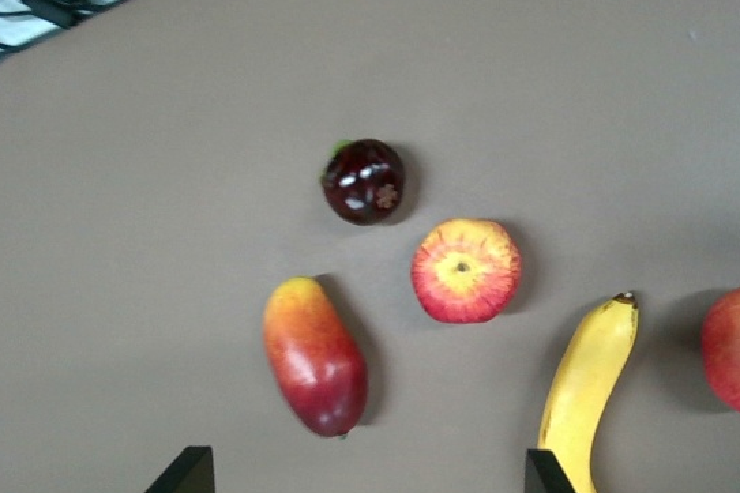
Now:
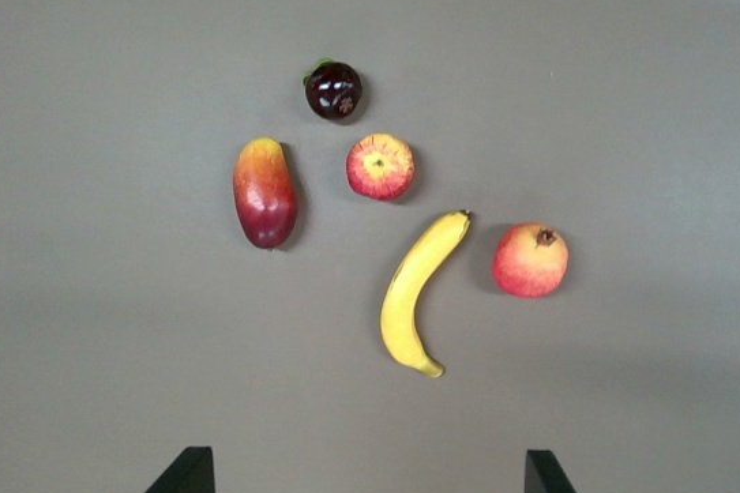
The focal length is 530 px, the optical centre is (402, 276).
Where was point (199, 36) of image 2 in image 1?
[184, 173]
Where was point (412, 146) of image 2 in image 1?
[504, 222]
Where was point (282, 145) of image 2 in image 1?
[320, 279]
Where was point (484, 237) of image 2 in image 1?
[668, 325]
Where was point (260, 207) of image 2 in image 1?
[311, 380]
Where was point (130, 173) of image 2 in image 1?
[151, 372]
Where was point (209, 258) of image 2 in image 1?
[271, 459]
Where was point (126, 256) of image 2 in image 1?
hidden
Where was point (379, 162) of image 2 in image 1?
[461, 266]
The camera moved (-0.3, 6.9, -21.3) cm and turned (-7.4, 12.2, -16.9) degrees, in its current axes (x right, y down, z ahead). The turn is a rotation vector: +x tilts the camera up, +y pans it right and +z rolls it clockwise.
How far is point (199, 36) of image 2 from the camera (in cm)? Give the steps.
In image 1: (184, 173)
Lens distortion: small
With the camera's turn undone = (184, 173) rotated by (7.4, -12.2, 16.9) degrees = (84, -5)
Parallax in x = 84 − 199 = -115 px
Pixels from centre = 84 − 402 = -318 px
Depth = (focal length × move right − pixels from centre × move ahead) ÷ parallax = (530 × (-0.3) − (-318) × (-21.3)) ÷ (-115) = (-159 − 6773.4) ÷ (-115) = -6932.4 ÷ (-115) = 60.3 cm
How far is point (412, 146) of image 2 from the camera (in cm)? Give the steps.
In image 1: (504, 222)
Lens distortion: small
With the camera's turn undone = (504, 222) rotated by (7.4, -12.2, 16.9) degrees = (413, 170)
Parallax in y = 170 − 146 = 24 px
Pixels from centre = 170 − 276 = -106 px
Depth = (focal length × move down − pixels from centre × move ahead) ÷ parallax = (530 × 6.9 − (-106) × (-21.3)) ÷ 24 = (3657 − 2257.8) ÷ 24 = 1399.2 ÷ 24 = 58.3 cm
